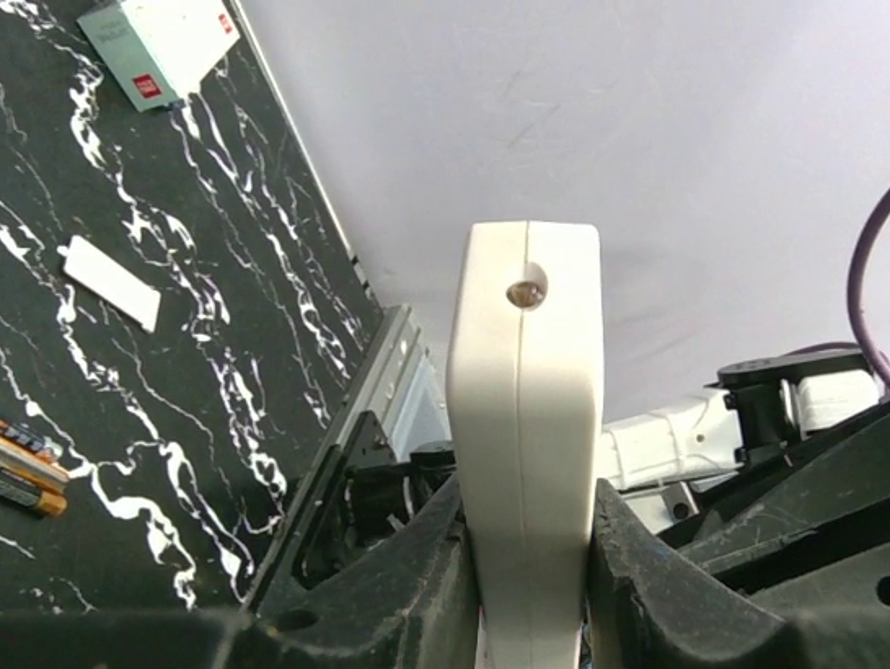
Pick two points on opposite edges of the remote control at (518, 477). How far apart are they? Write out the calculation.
Physical span ≈ 1.8 cm
Edge pixels: (458, 477), (595, 477)
Span in the image = 595 − 458 = 137 px
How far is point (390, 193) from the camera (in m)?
0.727
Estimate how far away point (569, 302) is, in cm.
8.9
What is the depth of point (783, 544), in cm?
18.6
